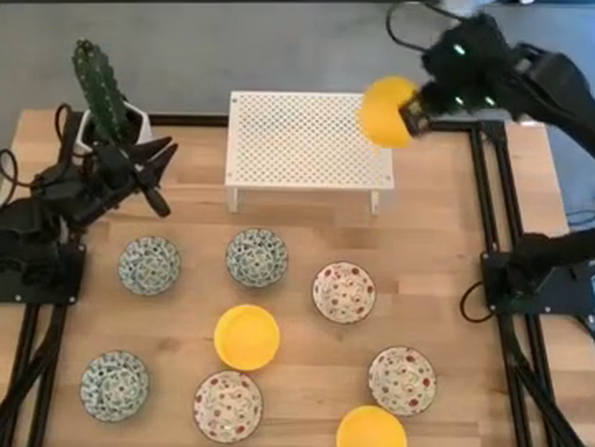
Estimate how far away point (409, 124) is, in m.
0.79
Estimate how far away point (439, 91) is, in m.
0.80
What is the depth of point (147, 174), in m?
0.85
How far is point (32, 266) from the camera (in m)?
0.91
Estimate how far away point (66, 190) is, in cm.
74.9
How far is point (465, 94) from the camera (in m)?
0.75
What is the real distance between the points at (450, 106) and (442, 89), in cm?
2.8
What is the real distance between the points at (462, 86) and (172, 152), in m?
0.47
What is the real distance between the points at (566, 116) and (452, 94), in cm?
16.6
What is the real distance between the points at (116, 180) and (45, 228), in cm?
12.9
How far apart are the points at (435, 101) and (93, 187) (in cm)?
55.0
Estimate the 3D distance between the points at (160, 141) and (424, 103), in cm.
42.8
